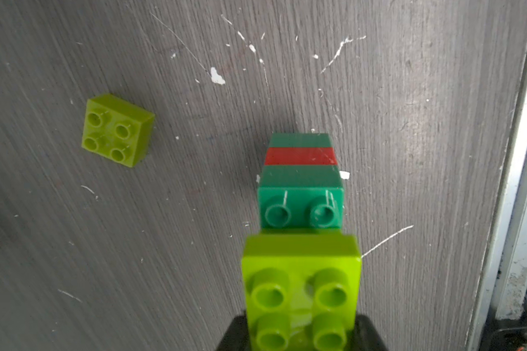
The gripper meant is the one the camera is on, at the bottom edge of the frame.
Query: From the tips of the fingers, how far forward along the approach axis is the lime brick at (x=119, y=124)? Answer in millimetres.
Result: 98 mm
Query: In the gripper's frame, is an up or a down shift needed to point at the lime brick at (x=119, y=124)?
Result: up
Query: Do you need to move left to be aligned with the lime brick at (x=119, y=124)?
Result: yes
